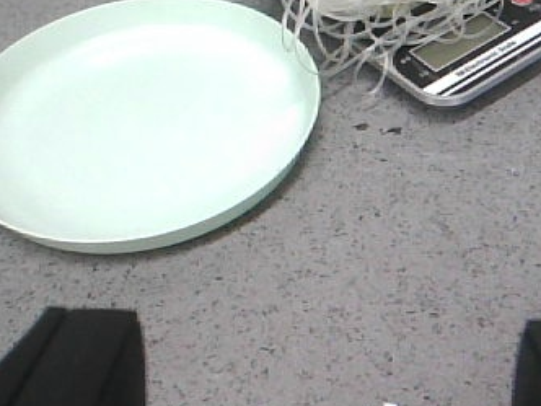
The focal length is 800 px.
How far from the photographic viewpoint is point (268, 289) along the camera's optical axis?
0.346m

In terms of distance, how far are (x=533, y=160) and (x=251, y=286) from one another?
0.150 meters

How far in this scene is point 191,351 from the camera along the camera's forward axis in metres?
0.330

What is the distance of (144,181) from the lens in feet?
1.290

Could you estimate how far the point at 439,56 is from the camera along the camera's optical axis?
1.339ft

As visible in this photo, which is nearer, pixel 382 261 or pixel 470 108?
pixel 382 261

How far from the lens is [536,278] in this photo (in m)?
0.333

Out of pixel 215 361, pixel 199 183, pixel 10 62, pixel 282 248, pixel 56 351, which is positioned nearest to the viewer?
pixel 56 351

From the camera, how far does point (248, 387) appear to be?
31.6cm

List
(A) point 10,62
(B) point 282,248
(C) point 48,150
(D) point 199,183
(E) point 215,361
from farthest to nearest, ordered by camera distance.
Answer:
(A) point 10,62 > (C) point 48,150 > (D) point 199,183 > (B) point 282,248 > (E) point 215,361

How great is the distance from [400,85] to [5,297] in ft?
0.689

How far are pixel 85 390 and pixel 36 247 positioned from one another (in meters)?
0.297

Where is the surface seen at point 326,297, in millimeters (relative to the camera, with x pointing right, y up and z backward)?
(24, -40, -339)

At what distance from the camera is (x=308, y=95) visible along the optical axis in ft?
1.327

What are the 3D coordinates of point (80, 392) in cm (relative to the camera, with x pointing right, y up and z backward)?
(-2.1, -2.1, -9.2)

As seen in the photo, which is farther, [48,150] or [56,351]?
[48,150]

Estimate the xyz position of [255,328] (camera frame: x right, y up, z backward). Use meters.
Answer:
(-0.006, -0.052, -0.333)

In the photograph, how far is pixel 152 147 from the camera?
16.08 inches

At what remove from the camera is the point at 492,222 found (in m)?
0.356

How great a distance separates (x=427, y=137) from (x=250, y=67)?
0.359 feet

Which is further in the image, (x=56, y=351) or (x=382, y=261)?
(x=382, y=261)

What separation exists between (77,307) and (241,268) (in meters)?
0.070

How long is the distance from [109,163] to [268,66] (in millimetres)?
101
